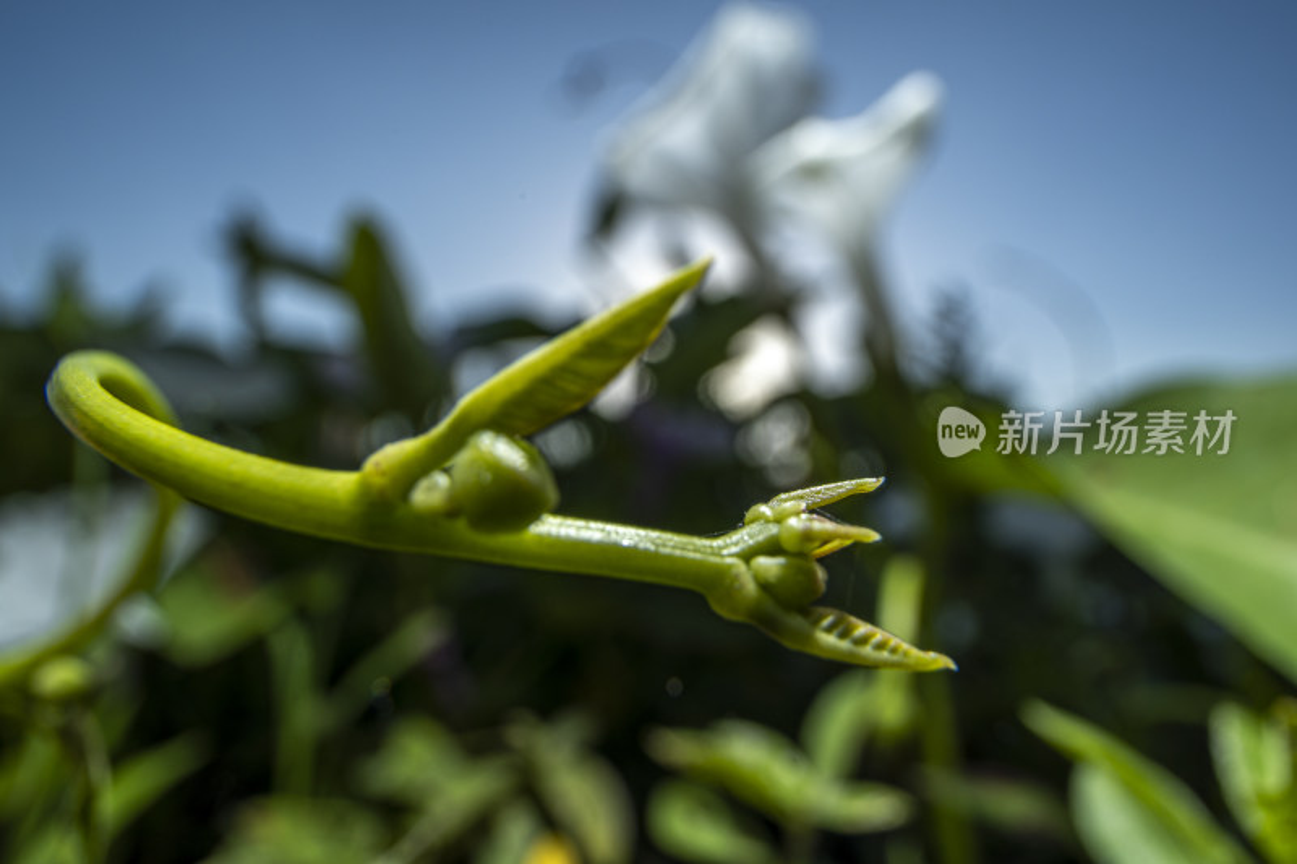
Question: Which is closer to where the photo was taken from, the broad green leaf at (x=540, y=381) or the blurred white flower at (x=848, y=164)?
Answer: the broad green leaf

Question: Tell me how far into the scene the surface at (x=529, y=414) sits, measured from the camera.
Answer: 7.2 cm

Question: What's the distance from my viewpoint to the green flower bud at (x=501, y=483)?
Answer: 6.6 cm

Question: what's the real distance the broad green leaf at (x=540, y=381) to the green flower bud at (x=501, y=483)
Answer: 0.8 cm

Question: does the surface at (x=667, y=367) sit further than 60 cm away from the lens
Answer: nope

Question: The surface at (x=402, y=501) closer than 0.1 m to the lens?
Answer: yep

